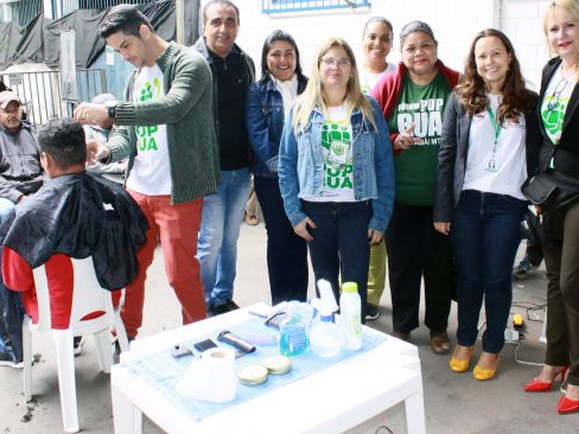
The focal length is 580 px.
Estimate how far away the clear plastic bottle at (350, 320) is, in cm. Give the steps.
Edges: (350, 281), (351, 350)
Real size ≈ 19.0 cm
Apparent size = √((351 - 350)² + (350 - 281)²) = 69 px
Depth = focal length × real size / apparent size = 580 × 19.0 / 69 = 159.7 cm
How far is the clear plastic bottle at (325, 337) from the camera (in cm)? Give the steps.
Edges: (329, 311), (329, 357)
Real size ≈ 12.6 cm
Apparent size = 357 - 311 = 46 px
Depth = focal length × real size / apparent size = 580 × 12.6 / 46 = 158.9 cm
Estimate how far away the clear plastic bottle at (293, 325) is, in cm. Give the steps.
Edges: (297, 301), (292, 355)
Real size ≈ 14.7 cm
Apparent size = √((297 - 292)² + (355 - 301)²) = 54 px
Depth = focal length × real size / apparent size = 580 × 14.7 / 54 = 157.9 cm
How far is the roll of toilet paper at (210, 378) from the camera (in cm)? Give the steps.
Edges: (176, 385), (237, 385)
Real size ≈ 14.2 cm
Apparent size = 237 - 176 = 61 px
Depth = focal length × real size / apparent size = 580 × 14.2 / 61 = 135.0 cm
